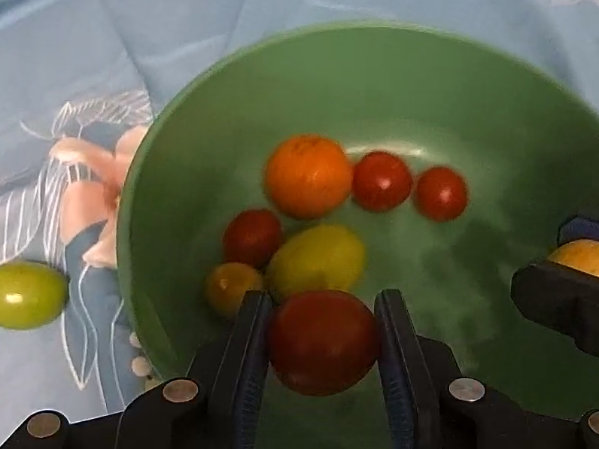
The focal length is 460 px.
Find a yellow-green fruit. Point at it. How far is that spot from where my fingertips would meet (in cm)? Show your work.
Where the fingertips would meet: pixel (326, 305), depth ≈ 13.1 cm
Yellow-green fruit: pixel (315, 260), depth ≈ 18.9 cm
Forward = object depth - fingertip depth = 18.9 - 13.1 = 5.8 cm
Right of the fingertips ≈ -0.4 cm
Down from the fingertips ≈ -0.4 cm
Distance = sqrt(forward^2 + right^2 + down^2) = sqrt(5.8^2 + (-0.4)^2 + (-0.4)^2) = 5.8 cm
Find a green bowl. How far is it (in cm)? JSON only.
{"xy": [517, 121], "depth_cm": 22.3}
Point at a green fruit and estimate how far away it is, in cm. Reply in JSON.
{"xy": [23, 295], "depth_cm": 17.4}
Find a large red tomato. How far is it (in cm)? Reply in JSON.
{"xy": [324, 341], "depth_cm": 10.2}
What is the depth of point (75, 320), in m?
0.191
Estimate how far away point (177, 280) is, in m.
0.173
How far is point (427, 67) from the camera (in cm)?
23.0
